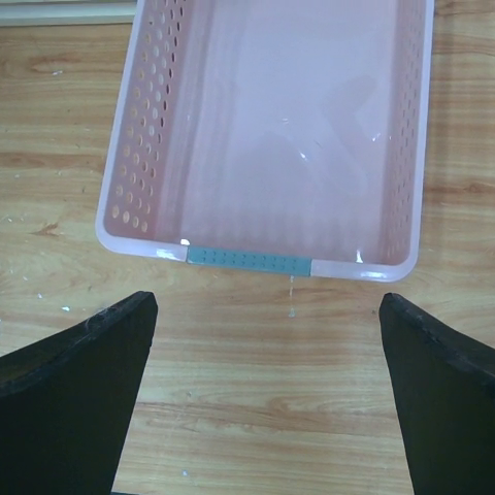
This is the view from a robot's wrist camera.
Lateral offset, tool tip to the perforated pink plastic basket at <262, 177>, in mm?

13 left

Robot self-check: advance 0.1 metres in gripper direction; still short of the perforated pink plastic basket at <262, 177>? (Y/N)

Y.

